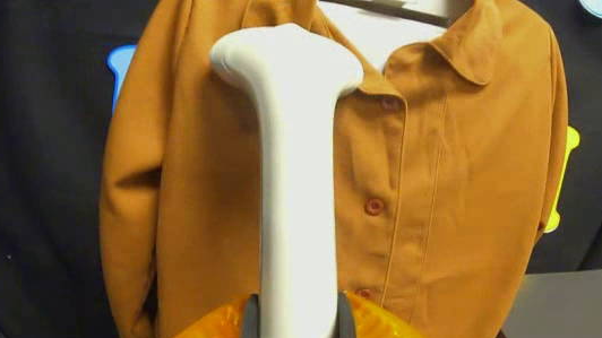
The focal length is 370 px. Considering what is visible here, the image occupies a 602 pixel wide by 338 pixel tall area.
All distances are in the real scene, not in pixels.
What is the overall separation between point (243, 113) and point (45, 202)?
676 mm

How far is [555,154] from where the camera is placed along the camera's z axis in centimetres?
32.0

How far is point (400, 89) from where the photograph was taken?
0.945 ft

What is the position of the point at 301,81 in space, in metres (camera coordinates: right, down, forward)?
(0.000, -0.039, 0.142)

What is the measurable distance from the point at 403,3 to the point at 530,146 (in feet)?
0.646

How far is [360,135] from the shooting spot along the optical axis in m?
0.296

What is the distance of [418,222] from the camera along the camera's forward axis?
313 millimetres

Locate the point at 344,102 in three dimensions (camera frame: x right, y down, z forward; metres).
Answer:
(0.035, -0.061, 0.290)

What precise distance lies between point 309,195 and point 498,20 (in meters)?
0.300

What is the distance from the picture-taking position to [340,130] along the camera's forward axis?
295mm

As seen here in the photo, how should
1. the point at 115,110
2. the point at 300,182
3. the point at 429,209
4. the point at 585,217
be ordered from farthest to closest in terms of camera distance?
the point at 585,217 → the point at 429,209 → the point at 115,110 → the point at 300,182

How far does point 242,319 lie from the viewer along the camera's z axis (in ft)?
0.386

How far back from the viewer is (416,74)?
11.30 inches

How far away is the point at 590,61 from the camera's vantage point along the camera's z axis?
70.2cm

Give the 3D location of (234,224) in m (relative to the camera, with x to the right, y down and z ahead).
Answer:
(-0.055, 0.053, 0.302)

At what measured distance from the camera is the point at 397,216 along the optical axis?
307 millimetres

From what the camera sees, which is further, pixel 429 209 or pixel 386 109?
pixel 429 209

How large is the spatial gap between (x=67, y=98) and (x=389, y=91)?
2.167 feet

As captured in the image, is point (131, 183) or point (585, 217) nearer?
point (131, 183)

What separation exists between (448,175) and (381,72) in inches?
4.65

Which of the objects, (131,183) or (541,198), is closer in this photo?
(131,183)

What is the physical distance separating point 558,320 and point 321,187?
42.9cm

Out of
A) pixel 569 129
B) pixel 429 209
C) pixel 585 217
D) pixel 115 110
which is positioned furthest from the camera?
pixel 585 217
